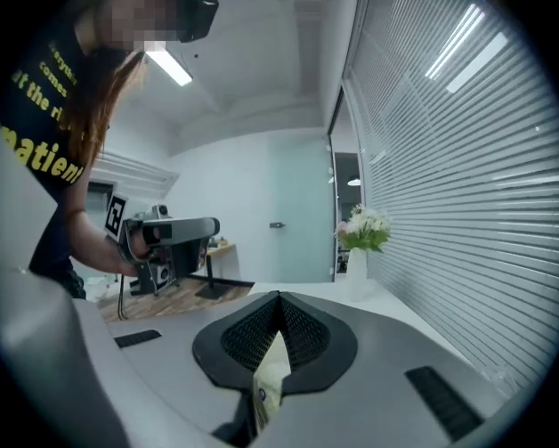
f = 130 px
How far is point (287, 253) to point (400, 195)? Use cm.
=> about 161.1 cm
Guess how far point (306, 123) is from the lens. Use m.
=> about 1.878 m
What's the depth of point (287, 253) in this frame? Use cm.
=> about 194.9 cm
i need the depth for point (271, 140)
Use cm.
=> about 187.0 cm
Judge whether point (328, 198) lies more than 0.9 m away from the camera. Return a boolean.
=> true
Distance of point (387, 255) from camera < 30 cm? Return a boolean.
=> false
